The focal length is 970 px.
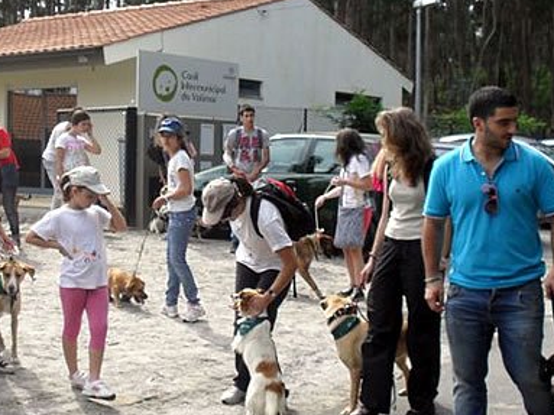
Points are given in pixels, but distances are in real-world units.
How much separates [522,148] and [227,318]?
5123mm

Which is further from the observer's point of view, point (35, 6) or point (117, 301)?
point (35, 6)

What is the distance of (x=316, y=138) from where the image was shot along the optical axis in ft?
47.3

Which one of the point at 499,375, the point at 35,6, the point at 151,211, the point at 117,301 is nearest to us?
the point at 499,375

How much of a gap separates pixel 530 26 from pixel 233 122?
3005 centimetres

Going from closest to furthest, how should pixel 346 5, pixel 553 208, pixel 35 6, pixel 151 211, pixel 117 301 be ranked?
pixel 553 208
pixel 117 301
pixel 151 211
pixel 346 5
pixel 35 6

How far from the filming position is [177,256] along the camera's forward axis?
8817 mm

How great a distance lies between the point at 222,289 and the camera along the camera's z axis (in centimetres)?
1078

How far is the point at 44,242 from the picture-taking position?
241 inches

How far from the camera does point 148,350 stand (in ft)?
25.7

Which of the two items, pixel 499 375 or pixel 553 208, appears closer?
pixel 553 208

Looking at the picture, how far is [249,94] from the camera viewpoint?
77.3 feet

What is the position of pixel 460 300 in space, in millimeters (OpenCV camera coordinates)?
(869, 438, 4584)

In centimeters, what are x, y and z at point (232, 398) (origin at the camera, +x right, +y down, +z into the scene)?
(-30, 126, 637)

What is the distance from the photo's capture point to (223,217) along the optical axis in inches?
230

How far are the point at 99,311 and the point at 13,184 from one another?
6.84m

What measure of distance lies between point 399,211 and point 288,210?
68cm

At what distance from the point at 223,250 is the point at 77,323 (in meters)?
7.65

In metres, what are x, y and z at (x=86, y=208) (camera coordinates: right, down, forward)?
(-1.24, 0.01, 6.28)

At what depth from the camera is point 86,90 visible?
21.7 m

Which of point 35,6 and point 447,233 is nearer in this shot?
point 447,233

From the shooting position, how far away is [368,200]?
1037 centimetres

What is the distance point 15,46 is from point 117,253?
10.6 m
